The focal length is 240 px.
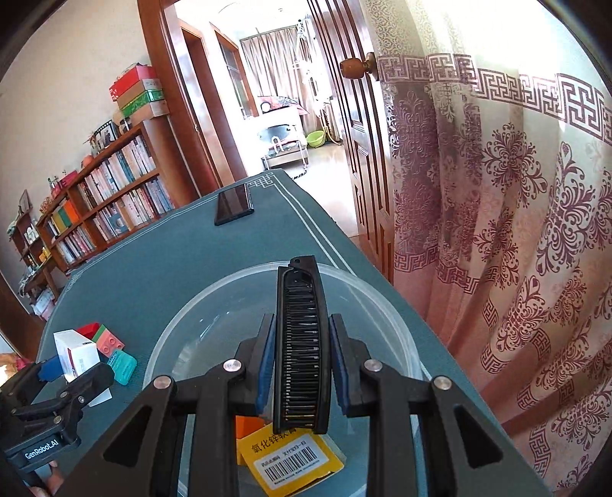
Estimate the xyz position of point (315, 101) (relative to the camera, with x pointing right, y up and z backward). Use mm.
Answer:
(252, 2944, -3613)

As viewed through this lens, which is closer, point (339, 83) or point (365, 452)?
point (365, 452)

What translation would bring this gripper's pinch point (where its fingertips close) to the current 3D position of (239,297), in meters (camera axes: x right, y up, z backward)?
(-0.062, 0.001, -0.094)

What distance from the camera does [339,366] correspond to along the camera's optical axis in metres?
0.082

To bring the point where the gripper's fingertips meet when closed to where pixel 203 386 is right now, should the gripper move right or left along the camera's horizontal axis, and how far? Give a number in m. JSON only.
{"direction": "left", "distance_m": 0.033}

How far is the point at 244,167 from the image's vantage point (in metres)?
2.164

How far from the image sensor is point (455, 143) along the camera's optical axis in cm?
28.0

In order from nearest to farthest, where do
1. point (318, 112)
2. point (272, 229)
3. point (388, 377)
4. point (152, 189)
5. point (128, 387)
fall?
point (388, 377), point (128, 387), point (272, 229), point (152, 189), point (318, 112)

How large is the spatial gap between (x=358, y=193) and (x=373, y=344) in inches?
38.62

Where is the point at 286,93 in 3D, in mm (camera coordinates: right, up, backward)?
(-288, 3249, -3688)

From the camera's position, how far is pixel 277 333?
106 mm

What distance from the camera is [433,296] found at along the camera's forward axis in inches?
19.76

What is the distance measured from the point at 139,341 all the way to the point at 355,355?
282 mm

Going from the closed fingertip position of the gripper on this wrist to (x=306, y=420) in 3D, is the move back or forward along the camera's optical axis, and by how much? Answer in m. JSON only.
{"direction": "back", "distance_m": 0.046}

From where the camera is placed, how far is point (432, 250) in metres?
0.455

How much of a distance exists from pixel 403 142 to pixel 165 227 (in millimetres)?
532

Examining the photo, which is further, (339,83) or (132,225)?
(132,225)

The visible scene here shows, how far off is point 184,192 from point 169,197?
8.9cm

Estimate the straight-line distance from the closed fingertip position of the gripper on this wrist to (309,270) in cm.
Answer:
3.2

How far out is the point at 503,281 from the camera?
291 mm

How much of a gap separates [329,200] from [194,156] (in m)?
1.339

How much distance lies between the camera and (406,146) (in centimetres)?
34.2

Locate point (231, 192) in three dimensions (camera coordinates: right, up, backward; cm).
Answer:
(-15.8, 15.5, -49.8)

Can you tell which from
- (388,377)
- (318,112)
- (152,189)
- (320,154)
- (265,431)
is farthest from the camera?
(318,112)

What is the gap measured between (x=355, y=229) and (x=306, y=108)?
3.498 meters

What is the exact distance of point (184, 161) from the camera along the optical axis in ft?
3.559

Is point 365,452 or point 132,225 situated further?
point 132,225
